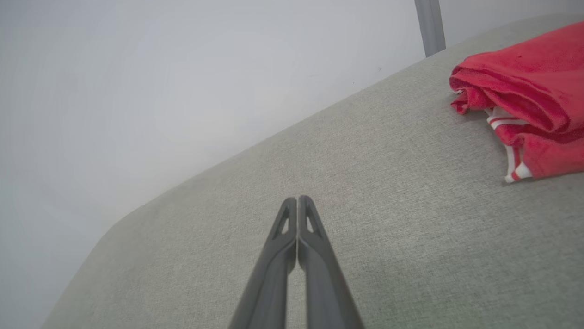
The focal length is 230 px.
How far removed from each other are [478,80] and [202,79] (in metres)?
0.536

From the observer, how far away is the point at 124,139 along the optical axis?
0.620 metres

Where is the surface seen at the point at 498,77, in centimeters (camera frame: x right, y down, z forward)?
(16.3, -6.9, 17.3)

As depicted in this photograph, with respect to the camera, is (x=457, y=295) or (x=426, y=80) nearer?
(x=457, y=295)

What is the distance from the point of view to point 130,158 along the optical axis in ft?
2.143

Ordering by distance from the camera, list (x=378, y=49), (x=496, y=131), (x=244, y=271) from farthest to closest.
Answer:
(x=378, y=49), (x=244, y=271), (x=496, y=131)

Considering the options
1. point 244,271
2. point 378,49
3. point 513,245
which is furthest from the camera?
point 378,49

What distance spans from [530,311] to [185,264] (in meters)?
0.319

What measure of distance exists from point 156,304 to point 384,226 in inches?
11.07

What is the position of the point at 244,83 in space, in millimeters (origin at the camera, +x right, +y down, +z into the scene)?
(-117, -197, 558)

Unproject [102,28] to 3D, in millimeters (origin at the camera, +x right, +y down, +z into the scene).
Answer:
(-395, -283, 453)

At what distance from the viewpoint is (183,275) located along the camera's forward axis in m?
0.277

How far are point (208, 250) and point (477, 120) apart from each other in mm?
325

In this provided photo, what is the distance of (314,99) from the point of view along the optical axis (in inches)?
23.04

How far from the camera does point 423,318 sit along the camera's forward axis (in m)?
0.137

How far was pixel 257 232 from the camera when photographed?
25.7cm

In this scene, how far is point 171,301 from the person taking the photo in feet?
0.848

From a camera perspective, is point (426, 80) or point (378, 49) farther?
point (378, 49)

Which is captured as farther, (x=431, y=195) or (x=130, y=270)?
(x=130, y=270)

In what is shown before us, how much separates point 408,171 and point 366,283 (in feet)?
0.351

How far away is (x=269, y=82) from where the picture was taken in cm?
55.9

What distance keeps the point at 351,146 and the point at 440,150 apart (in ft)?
0.313

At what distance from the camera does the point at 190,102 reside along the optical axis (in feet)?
1.885
